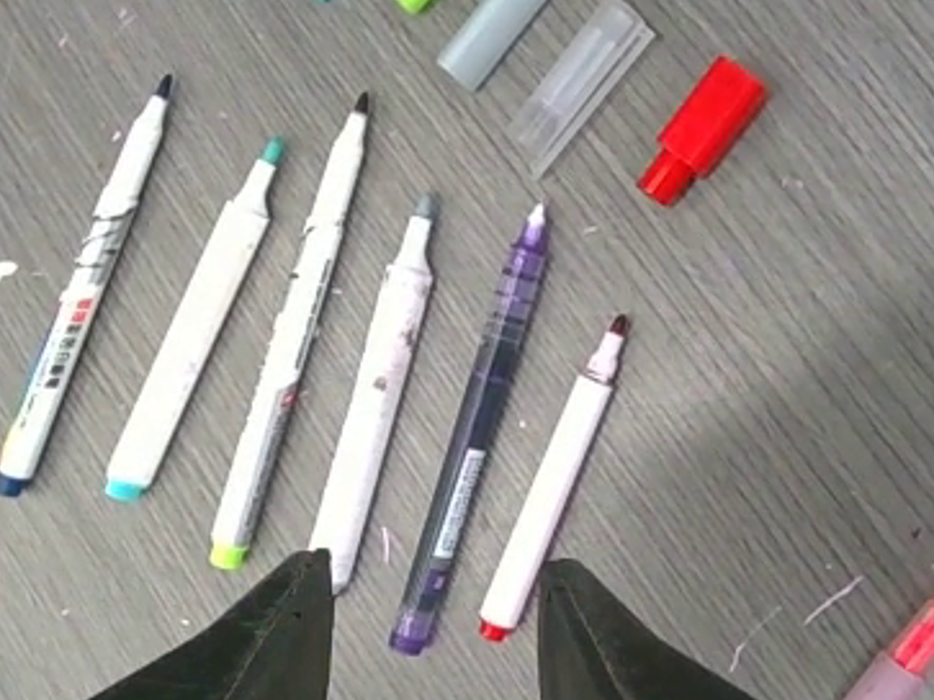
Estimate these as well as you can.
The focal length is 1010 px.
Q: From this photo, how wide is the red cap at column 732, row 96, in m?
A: 0.014m
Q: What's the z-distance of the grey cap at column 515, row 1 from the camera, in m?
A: 0.243m
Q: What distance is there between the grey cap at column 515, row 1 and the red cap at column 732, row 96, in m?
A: 0.058m
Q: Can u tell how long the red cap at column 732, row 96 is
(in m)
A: 0.034m
